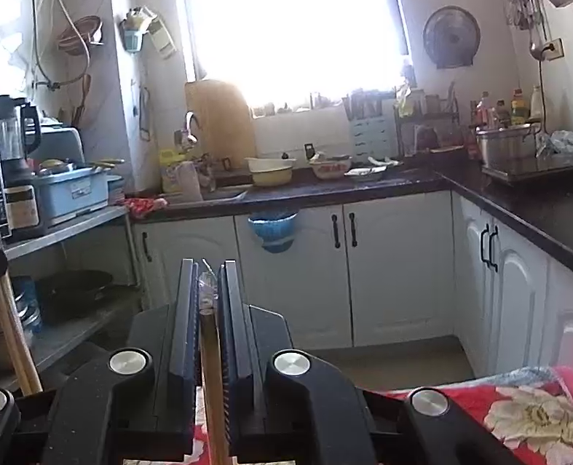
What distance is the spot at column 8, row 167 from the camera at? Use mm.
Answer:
1100 millimetres
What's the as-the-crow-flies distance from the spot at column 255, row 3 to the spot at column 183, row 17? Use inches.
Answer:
15.3 inches
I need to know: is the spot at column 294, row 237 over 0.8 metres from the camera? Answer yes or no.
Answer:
yes
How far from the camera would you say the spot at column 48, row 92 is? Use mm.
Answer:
1711 millimetres
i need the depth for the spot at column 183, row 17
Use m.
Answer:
2.090 metres
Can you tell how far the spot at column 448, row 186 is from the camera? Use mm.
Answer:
1543 millimetres
